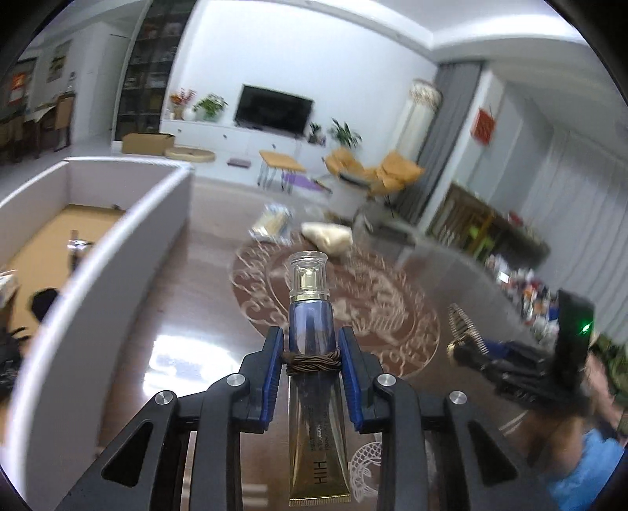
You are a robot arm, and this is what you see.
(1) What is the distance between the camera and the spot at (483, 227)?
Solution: 5.7 feet
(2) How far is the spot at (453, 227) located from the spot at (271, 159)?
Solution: 5.9 feet
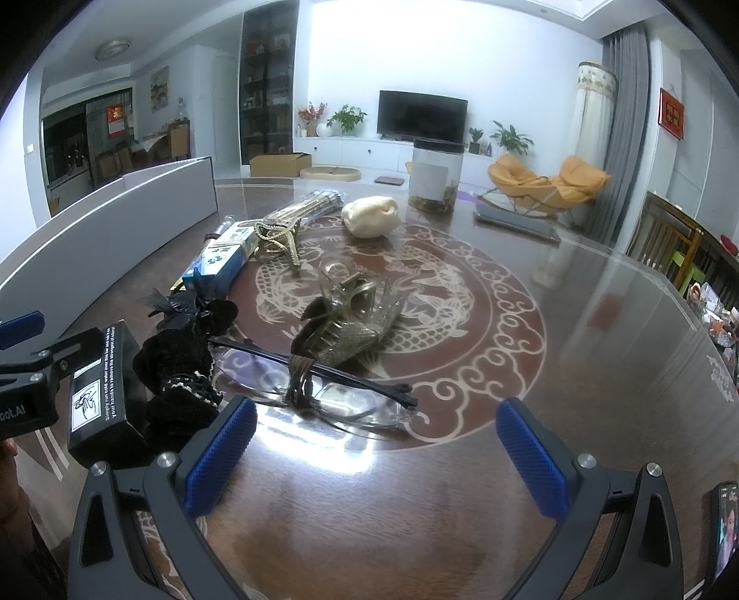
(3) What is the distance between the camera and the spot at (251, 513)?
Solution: 0.4 feet
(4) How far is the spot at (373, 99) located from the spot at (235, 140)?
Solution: 7.2 feet
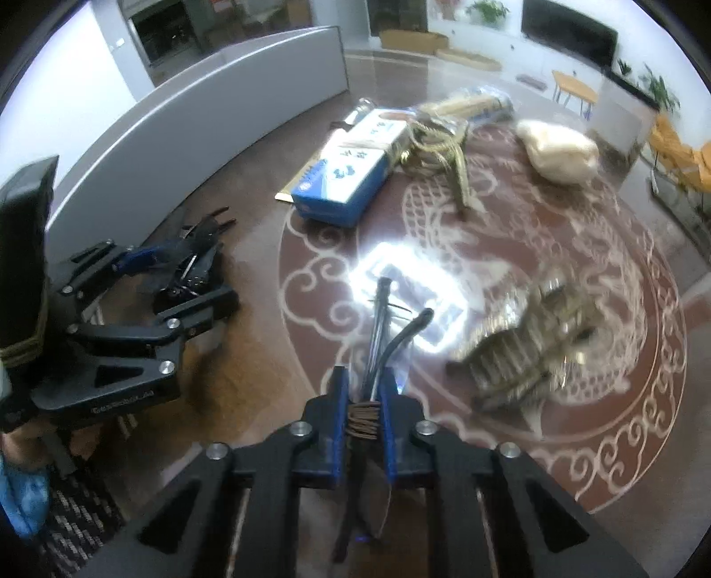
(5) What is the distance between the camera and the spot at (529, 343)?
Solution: 0.3 feet
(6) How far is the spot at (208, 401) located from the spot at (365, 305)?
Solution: 0.4 feet
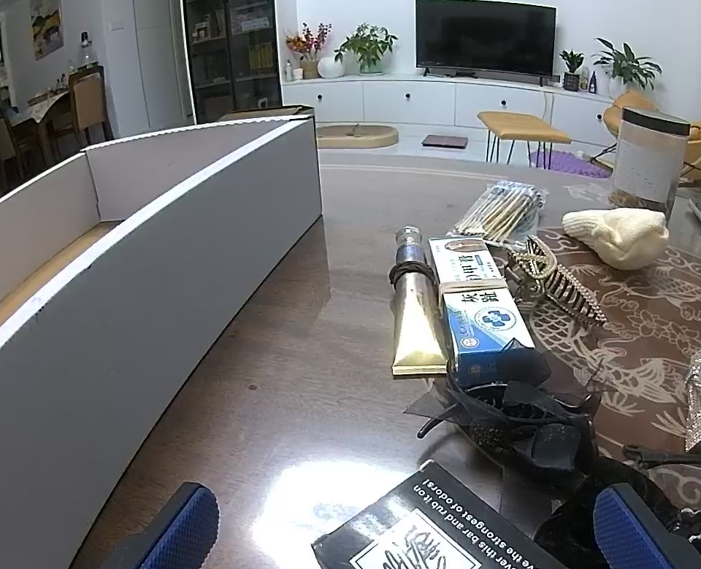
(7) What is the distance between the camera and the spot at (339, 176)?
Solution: 1.9 feet
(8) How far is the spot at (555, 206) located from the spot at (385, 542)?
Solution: 1.4 feet
